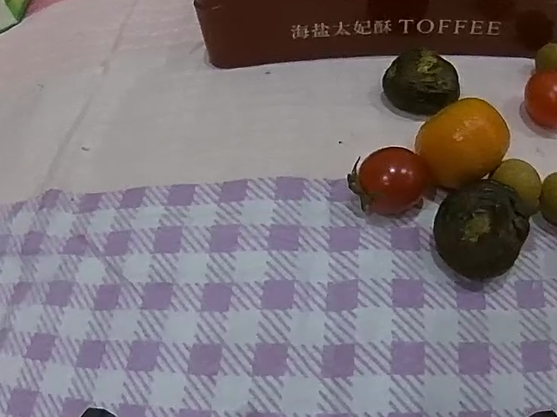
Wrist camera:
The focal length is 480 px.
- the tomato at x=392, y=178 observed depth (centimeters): 18.5
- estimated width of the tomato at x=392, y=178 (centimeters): 3.0
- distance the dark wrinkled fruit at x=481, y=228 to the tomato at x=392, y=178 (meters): 0.041
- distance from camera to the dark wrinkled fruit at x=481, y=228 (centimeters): 17.1
